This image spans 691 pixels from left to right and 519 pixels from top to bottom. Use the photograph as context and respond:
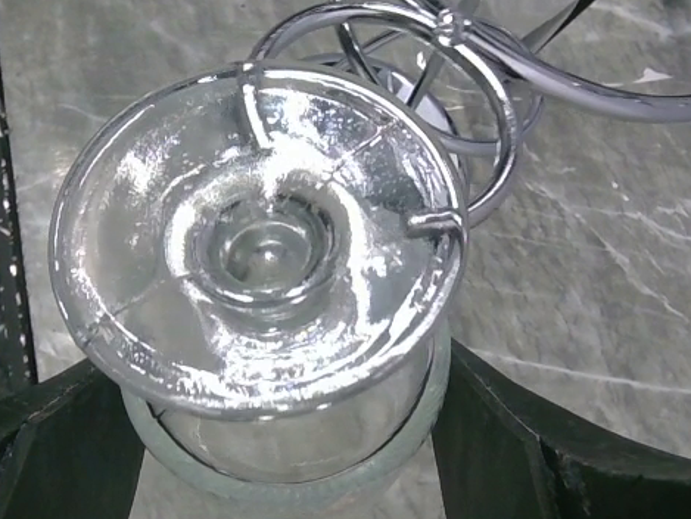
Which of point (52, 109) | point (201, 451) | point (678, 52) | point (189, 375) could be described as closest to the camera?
point (189, 375)

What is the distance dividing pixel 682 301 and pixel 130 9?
39.0 cm

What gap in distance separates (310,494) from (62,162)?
0.943 ft

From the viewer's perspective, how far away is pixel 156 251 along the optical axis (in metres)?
0.082

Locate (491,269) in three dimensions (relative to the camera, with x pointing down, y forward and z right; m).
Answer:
(0.006, 0.353, 0.087)

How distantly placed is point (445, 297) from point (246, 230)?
30 millimetres

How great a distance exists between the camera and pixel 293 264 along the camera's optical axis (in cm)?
8.5

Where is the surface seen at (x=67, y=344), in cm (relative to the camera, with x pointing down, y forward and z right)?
(4.5, 29.8, -14.8)

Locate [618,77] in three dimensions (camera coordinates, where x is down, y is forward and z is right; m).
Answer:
(-0.124, 0.407, 0.185)

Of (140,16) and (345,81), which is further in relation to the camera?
(140,16)

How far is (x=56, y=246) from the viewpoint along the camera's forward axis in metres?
0.079

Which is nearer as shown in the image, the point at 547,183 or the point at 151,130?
the point at 151,130

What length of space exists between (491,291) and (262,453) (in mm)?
272

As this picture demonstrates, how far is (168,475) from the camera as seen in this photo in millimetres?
291

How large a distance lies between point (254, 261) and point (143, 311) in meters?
0.017

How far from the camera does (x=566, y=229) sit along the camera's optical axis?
1.212 ft

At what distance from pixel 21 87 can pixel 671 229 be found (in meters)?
0.411

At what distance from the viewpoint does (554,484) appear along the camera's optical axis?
0.071 meters

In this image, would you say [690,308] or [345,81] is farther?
[690,308]

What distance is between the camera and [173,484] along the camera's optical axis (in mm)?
290

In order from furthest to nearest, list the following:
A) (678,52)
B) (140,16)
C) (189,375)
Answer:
(678,52)
(140,16)
(189,375)

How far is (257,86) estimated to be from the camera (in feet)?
0.293

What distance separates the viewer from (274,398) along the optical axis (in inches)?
2.95
